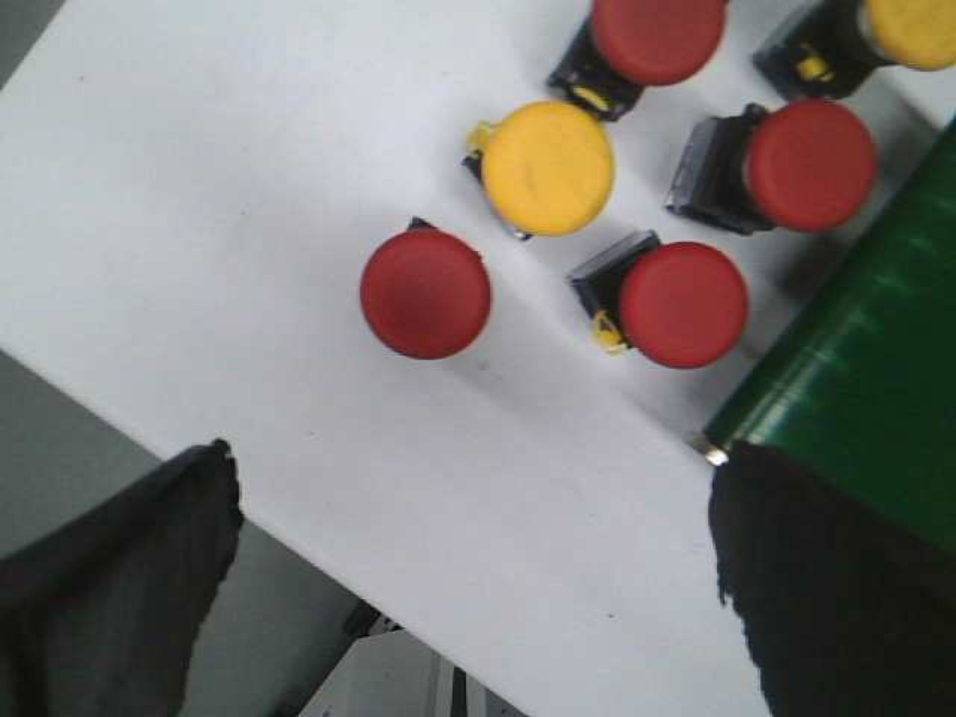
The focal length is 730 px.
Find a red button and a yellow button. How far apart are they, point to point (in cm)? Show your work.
Red button: at (426, 284), depth ≈ 20.9 cm
Yellow button: at (548, 156), depth ≈ 20.8 cm
Offset in the image plane ≈ 5.0 cm
Depth offset = 20.9 − 20.8 = 0.1 cm
Distance = √(offset in the image plane² + depth offset²) = √(5.0² + 0.1²) = 5.0 cm
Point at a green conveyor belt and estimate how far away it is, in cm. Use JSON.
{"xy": [852, 392], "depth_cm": 22.9}
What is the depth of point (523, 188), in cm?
20.9
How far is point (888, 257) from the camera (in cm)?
22.6
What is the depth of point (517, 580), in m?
0.30
